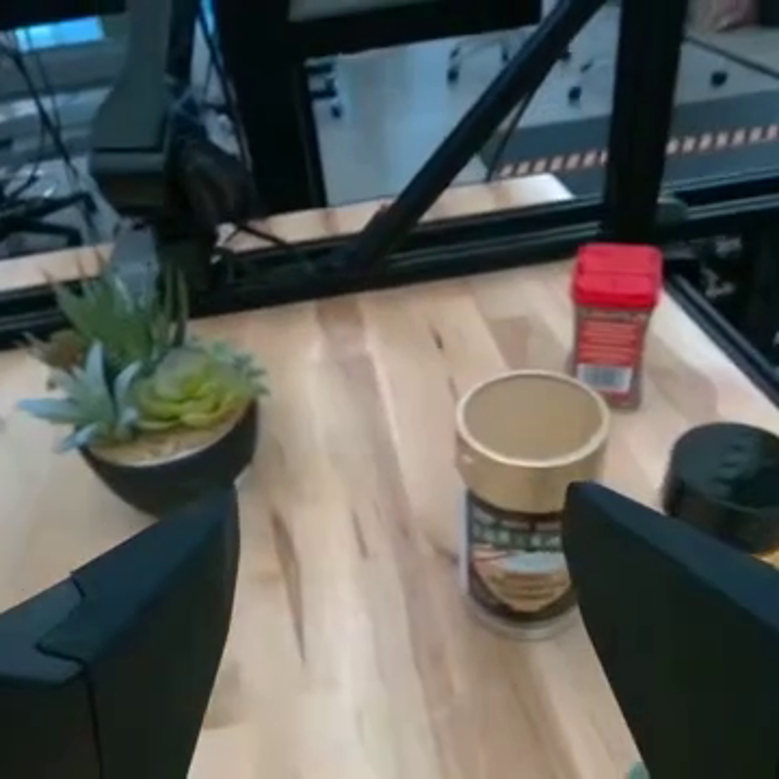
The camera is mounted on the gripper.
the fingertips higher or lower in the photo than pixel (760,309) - Lower.
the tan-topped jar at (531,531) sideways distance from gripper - Right 6.1 cm.
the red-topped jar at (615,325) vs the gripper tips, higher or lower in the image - Higher.
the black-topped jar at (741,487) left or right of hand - Right.
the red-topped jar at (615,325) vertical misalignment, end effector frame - Down 4.2 cm.
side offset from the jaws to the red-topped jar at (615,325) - Right 14.1 cm.
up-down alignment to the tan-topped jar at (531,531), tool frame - Down 8.6 cm.
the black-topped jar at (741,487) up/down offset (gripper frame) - Down 5.2 cm.
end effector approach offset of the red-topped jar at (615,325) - 29.0 cm.
